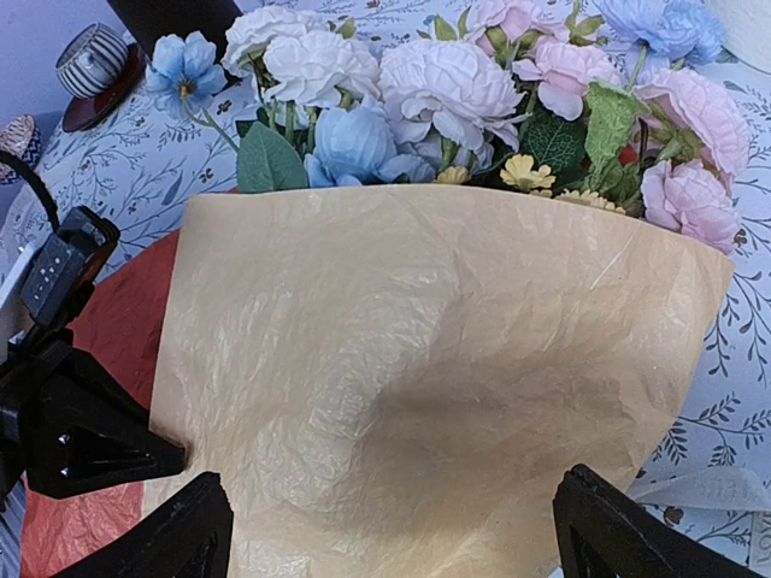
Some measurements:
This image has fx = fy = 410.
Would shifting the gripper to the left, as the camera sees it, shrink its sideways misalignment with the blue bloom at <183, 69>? yes
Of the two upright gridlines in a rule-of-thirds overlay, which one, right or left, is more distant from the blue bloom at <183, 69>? right
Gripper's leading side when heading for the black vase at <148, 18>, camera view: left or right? left
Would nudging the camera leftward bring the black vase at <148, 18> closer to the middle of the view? yes
